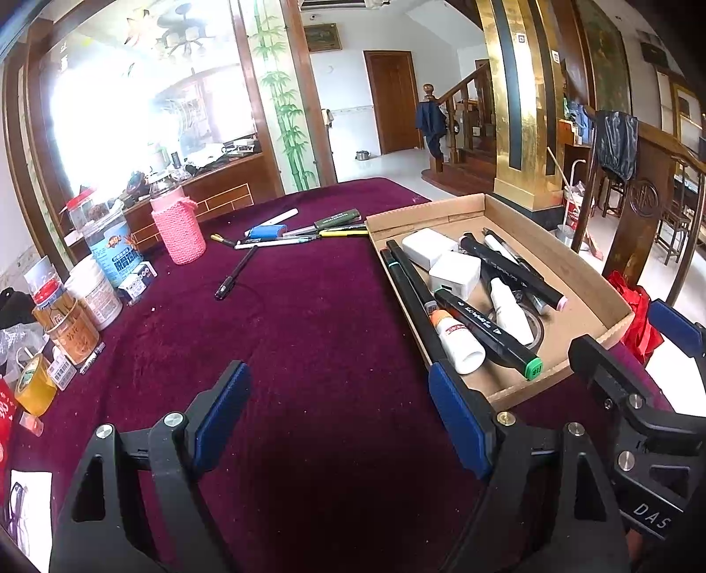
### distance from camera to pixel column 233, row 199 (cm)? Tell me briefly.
Estimated at 111.0 centimetres.

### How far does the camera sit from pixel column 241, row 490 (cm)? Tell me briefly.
Around 14.9 centimetres.

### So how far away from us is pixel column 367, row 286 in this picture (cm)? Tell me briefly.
31.6 centimetres, roughly.

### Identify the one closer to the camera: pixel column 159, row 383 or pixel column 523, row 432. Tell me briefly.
Closer: pixel column 523, row 432

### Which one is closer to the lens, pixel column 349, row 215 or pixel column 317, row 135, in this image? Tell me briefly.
Pixel column 349, row 215, it seems.

